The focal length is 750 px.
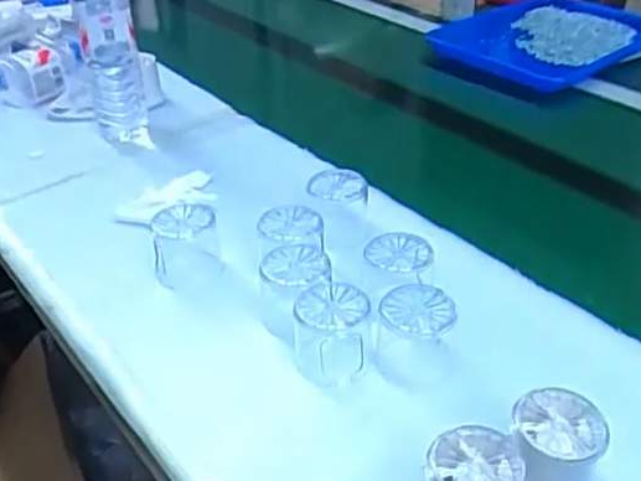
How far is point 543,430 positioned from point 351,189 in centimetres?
33.9

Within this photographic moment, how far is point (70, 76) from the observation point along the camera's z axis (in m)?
1.014

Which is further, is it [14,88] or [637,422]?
[14,88]

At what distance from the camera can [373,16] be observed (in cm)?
141.8

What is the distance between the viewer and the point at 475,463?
0.421m

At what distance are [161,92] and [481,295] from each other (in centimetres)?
57.4

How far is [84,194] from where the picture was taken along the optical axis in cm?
84.0

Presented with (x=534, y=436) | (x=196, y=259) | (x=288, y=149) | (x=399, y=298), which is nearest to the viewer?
(x=534, y=436)

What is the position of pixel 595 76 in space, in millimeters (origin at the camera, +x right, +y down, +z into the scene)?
(394, -235, 1062)

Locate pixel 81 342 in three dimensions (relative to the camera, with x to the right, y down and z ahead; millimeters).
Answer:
(-191, 82, 606)

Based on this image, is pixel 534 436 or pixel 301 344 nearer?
pixel 534 436

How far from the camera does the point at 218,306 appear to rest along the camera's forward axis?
650mm

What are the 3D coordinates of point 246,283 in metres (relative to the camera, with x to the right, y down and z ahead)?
(-0.065, 0.037, 0.655)

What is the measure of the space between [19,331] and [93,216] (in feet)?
3.488

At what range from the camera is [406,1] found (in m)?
1.458

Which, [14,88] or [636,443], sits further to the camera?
[14,88]

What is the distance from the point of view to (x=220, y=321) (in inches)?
25.16

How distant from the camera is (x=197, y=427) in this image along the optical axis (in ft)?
1.892

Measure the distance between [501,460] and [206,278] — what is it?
335 millimetres

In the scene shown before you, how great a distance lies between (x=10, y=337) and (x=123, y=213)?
1.093 metres

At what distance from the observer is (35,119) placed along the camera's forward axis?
3.159 ft

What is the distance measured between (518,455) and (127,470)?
0.786 metres

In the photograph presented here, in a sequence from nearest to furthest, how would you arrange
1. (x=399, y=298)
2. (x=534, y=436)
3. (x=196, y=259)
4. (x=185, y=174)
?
(x=534, y=436)
(x=399, y=298)
(x=196, y=259)
(x=185, y=174)
